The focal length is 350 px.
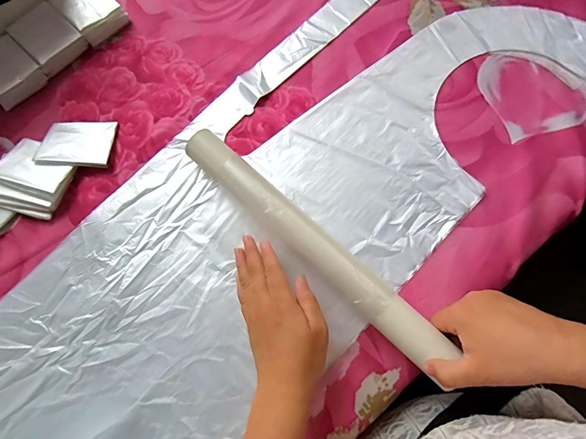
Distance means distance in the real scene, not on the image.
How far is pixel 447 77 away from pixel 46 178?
48.7cm

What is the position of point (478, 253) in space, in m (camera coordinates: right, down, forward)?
(0.200, 0.036, 0.382)

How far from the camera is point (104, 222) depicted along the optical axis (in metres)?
0.399

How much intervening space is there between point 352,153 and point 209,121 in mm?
179

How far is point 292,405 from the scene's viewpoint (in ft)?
0.962

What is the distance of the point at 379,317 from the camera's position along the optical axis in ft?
1.108

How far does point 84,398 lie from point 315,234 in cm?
29.6

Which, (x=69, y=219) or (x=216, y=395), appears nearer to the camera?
(x=216, y=395)

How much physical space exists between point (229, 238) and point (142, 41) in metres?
0.296

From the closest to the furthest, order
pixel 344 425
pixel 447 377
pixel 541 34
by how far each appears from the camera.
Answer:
pixel 447 377
pixel 344 425
pixel 541 34

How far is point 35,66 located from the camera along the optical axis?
1.426 ft

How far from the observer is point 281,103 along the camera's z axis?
1.419 feet

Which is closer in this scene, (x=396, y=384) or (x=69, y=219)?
(x=396, y=384)

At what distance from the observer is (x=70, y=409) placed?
1.178 feet

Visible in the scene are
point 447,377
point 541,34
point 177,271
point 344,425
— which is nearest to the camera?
point 447,377

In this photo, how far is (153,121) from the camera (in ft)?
1.406

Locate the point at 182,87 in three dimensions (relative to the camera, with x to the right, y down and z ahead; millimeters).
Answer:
(-140, -168, 441)

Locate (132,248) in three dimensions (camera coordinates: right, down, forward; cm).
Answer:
(-18.3, 3.4, 39.5)

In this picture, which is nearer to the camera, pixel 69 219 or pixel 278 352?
pixel 278 352

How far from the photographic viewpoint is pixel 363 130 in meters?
0.416

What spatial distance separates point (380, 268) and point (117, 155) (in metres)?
0.336

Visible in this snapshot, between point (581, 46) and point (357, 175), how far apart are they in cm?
30.9

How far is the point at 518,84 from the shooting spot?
0.423 meters
